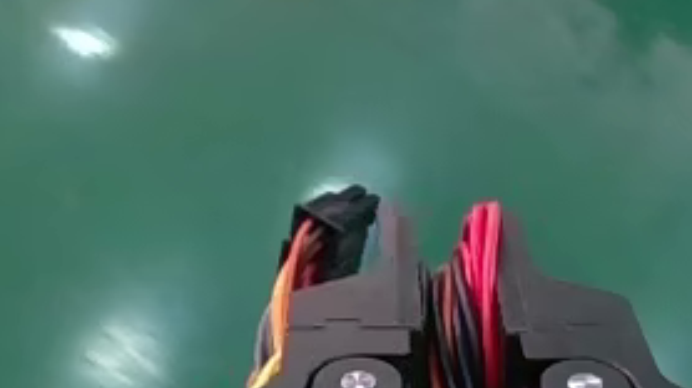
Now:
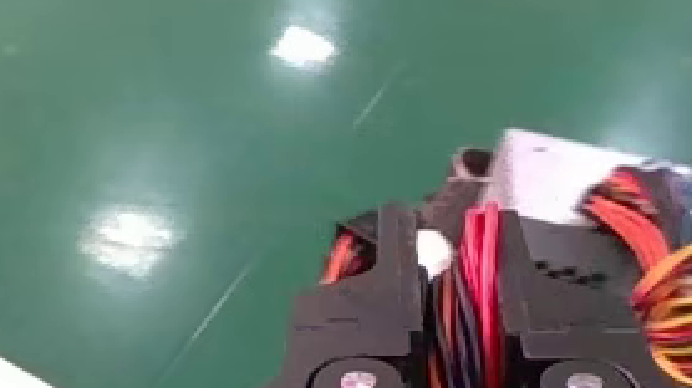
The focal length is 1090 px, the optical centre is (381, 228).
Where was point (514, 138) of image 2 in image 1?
out of view
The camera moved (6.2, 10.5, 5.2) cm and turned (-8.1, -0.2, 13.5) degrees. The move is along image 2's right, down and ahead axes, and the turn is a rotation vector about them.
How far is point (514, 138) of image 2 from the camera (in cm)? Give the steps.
Match in image 1: out of view, so can't triangulate
Depth ~ 43.2 cm
